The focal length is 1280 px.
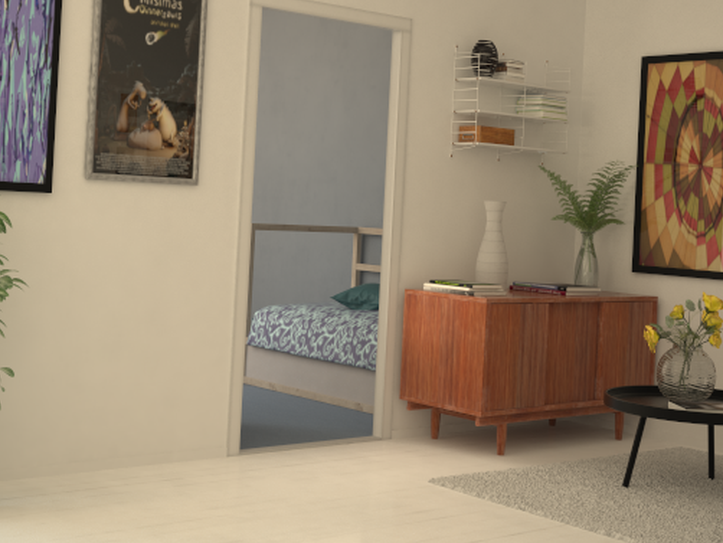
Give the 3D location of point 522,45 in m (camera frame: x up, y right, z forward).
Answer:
(1.19, 0.84, 6.64)

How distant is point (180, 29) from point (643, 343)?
2863 mm

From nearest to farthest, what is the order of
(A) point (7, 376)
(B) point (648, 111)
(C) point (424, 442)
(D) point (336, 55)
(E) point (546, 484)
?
(A) point (7, 376) → (E) point (546, 484) → (C) point (424, 442) → (B) point (648, 111) → (D) point (336, 55)

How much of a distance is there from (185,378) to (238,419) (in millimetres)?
342

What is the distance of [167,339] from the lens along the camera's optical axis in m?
5.37

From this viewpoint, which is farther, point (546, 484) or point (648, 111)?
point (648, 111)

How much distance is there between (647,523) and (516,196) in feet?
7.82

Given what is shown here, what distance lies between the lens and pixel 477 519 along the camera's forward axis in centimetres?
471

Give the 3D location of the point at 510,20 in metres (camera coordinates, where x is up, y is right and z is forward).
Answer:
(1.30, 0.78, 6.57)

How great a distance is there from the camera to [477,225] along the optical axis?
21.4ft

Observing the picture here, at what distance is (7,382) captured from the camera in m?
4.92

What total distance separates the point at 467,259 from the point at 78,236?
86.0 inches

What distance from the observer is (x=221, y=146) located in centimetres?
547

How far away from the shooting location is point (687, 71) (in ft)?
21.1

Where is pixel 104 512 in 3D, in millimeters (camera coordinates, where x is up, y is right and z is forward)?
(-838, -900, 4543)

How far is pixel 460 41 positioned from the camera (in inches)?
250

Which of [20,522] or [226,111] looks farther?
[226,111]

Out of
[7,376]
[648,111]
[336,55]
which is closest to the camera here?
[7,376]

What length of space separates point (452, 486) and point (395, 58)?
2110 millimetres

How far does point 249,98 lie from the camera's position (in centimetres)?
554

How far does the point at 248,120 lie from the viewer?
5.54 metres

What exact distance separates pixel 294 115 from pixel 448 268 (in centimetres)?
292

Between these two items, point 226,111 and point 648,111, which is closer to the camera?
point 226,111
